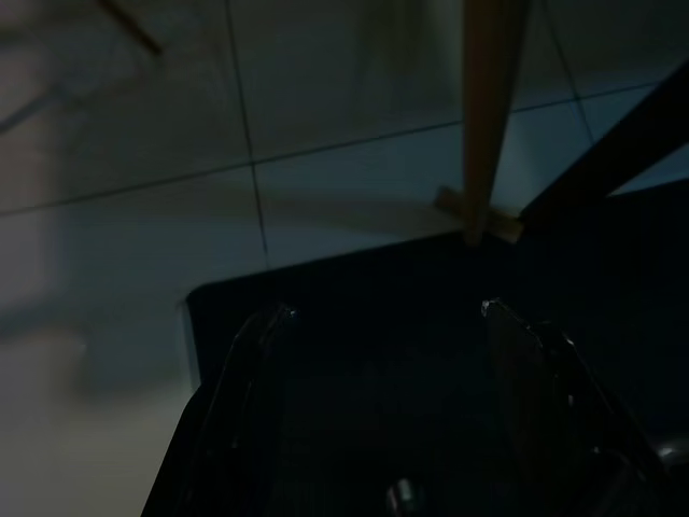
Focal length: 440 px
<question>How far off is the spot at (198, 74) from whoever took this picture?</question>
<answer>About 0.810 m from the camera.</answer>
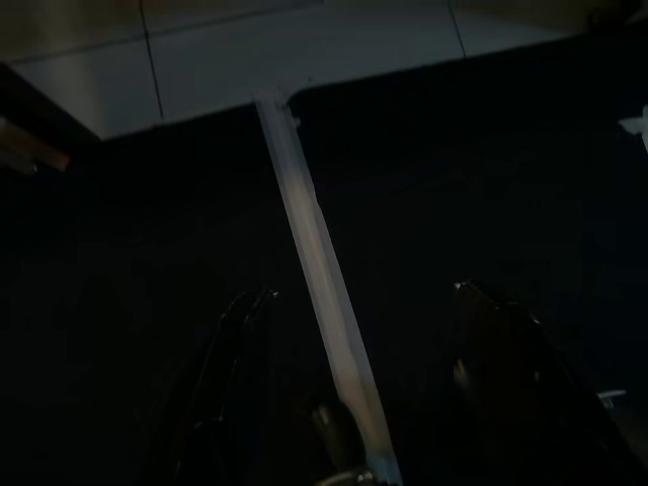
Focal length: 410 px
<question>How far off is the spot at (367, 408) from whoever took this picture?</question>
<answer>About 0.678 m from the camera.</answer>
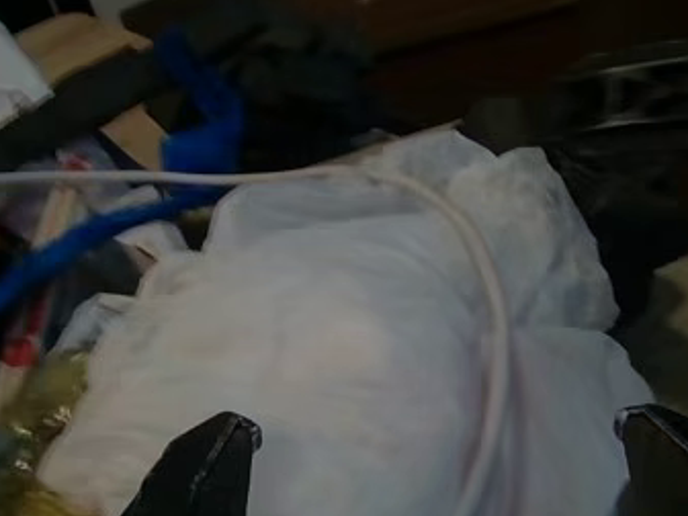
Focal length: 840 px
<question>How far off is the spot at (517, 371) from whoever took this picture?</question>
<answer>About 0.176 m from the camera.</answer>
